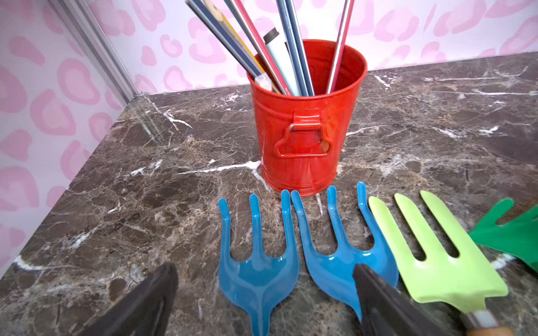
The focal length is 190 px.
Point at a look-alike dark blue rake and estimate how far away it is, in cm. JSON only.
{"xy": [258, 281], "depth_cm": 15.8}
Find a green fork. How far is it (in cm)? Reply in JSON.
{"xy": [458, 281], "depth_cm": 14.6}
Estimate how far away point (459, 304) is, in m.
0.138
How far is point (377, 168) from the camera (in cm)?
22.1
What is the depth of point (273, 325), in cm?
14.3
